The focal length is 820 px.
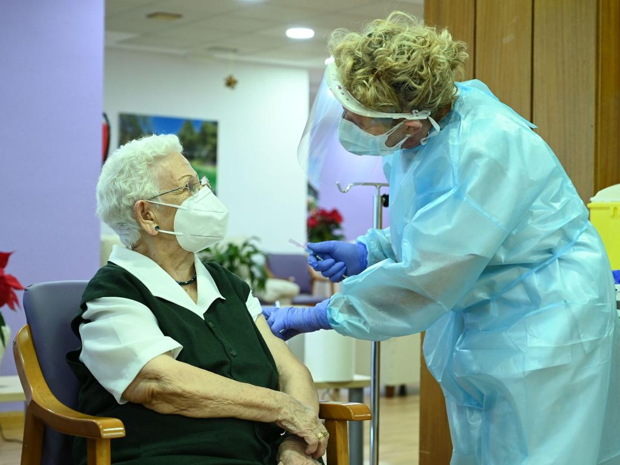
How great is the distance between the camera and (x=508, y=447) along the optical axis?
178 centimetres

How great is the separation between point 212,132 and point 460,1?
6019 millimetres

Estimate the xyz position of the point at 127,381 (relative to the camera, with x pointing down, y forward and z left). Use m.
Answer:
(0.30, 1.65, 0.37)

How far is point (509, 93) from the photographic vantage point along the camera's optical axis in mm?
2715

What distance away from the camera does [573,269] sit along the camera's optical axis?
1.77m

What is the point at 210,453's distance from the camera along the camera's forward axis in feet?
5.57

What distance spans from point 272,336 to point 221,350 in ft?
0.68

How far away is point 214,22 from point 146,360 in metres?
5.72

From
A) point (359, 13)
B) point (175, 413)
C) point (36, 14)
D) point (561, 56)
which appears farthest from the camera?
point (359, 13)

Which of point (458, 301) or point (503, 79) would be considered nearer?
point (458, 301)

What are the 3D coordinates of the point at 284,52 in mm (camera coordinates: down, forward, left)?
(-1824, 8304, 261)

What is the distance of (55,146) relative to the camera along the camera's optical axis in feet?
14.7

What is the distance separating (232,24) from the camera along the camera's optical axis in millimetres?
7025

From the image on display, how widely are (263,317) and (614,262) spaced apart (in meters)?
1.02

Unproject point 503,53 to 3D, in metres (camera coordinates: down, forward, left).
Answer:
(-0.59, 2.73, -0.64)

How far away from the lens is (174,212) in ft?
6.20

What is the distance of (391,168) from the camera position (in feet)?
6.75

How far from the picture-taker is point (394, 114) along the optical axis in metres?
1.75

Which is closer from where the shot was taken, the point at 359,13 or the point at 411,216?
the point at 411,216

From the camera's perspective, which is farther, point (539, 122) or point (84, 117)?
point (84, 117)

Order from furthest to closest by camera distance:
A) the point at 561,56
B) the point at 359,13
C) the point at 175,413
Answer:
the point at 359,13 > the point at 561,56 > the point at 175,413

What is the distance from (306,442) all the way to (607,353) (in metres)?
0.68

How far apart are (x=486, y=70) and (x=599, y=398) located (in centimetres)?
140
